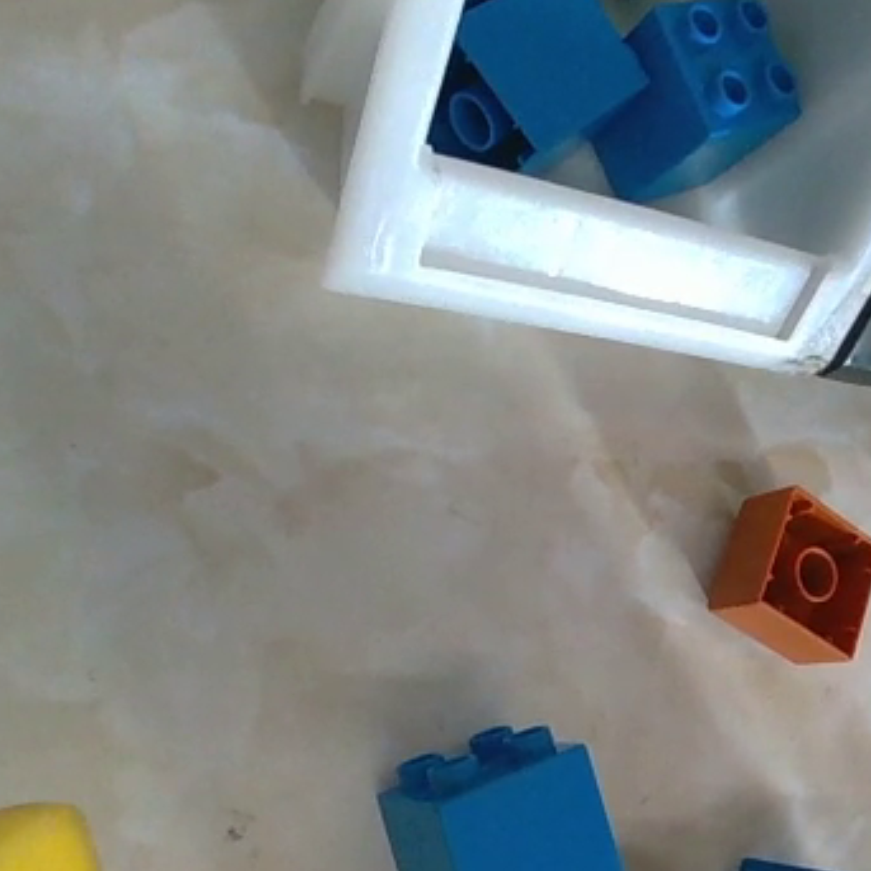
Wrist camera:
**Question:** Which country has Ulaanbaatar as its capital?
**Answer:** Mongolia

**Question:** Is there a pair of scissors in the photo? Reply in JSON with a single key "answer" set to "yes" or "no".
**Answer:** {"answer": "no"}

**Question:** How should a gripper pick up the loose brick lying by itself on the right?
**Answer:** Close the jaws gently on two opposite outer walls and lift it straight up.

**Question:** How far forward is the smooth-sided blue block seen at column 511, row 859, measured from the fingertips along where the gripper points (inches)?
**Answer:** 2.4

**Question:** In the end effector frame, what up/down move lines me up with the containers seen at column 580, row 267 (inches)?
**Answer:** 1.0 up

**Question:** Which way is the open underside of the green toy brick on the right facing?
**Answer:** The toy brick on the right is orange, not green, and its hollow underside faces up towards the camera.

